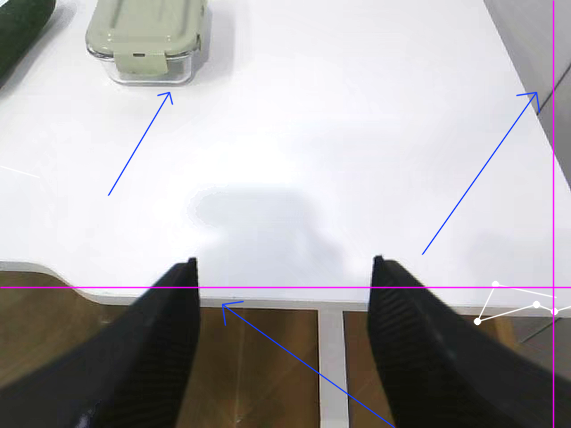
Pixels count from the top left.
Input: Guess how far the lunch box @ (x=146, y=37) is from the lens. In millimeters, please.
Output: 403
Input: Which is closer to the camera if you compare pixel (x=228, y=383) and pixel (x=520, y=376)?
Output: pixel (x=520, y=376)
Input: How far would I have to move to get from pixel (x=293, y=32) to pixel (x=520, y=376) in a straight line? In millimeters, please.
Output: 499
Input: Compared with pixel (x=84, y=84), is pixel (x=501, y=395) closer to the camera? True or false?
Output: true
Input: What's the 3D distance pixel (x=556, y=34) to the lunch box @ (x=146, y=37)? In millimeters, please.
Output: 514
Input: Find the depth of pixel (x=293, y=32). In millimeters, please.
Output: 515
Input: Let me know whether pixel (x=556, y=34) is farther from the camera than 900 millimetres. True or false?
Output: false
